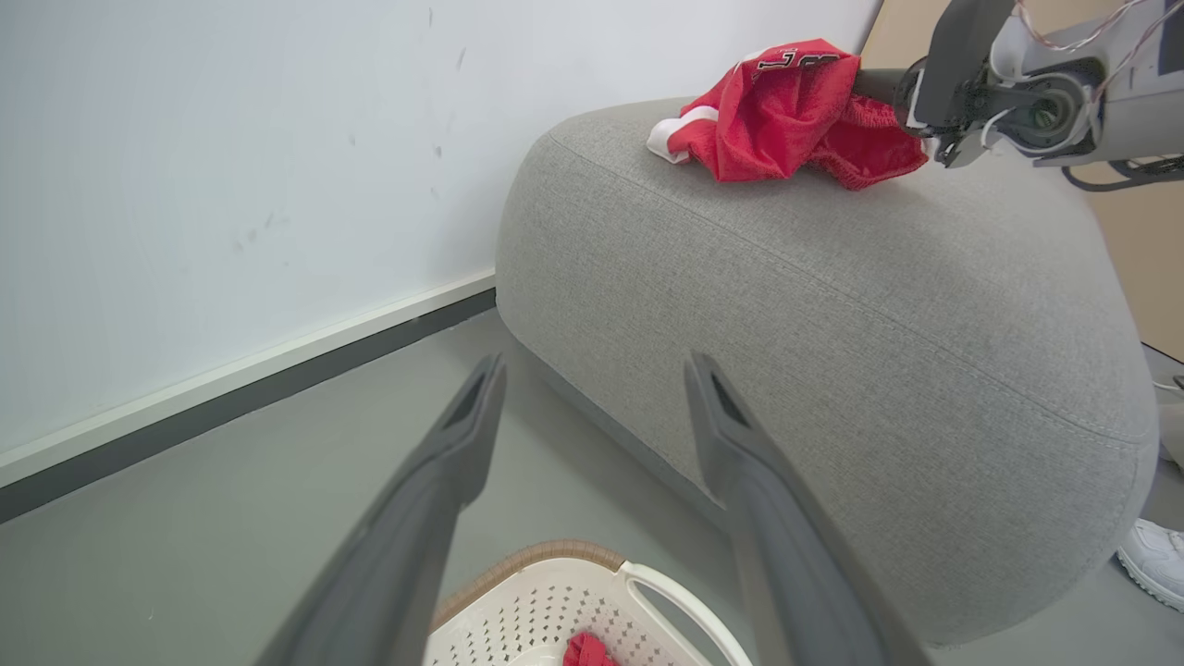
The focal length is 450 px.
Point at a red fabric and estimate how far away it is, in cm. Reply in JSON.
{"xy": [795, 121], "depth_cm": 31.1}
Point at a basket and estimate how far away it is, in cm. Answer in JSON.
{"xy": [557, 593], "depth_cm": 33.3}
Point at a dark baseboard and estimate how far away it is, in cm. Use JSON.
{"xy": [277, 389], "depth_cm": 49.5}
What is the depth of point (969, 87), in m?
0.250
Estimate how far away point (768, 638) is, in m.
0.066
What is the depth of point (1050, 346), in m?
0.259
